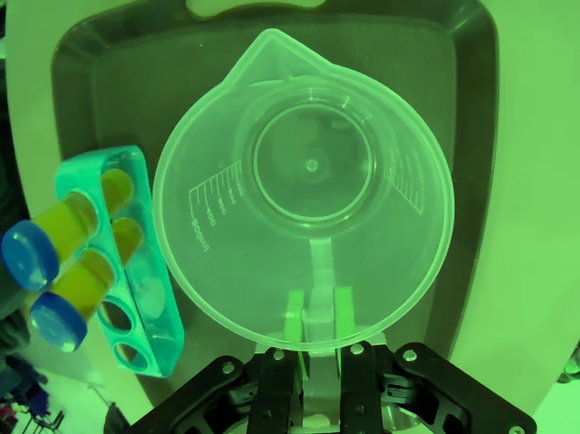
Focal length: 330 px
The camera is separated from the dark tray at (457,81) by 18.1 centimetres.
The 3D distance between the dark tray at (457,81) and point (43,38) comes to 31.2 centimetres.
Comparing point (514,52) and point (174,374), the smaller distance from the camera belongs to point (514,52).
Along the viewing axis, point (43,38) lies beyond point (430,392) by 9.4 centimetres.
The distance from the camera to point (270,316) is 11.6 centimetres.
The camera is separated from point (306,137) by 17.6 centimetres.
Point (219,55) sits 18.4 centimetres from the camera.
